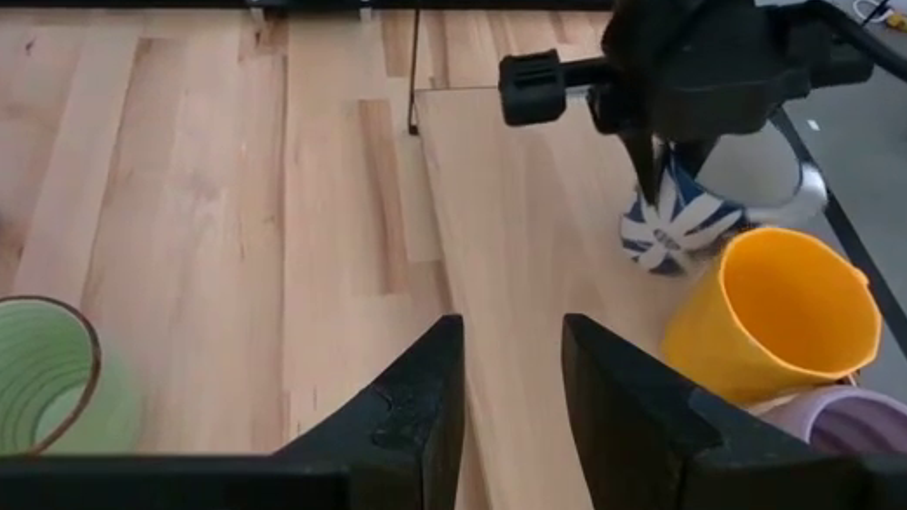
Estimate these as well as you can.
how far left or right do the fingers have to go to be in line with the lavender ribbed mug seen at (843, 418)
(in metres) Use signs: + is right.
0.176

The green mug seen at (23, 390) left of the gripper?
yep

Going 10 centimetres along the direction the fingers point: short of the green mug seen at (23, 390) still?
yep

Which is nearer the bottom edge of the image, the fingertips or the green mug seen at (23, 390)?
the green mug seen at (23, 390)

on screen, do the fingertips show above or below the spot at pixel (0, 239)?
below

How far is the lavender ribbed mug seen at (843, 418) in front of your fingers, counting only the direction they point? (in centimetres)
13.4

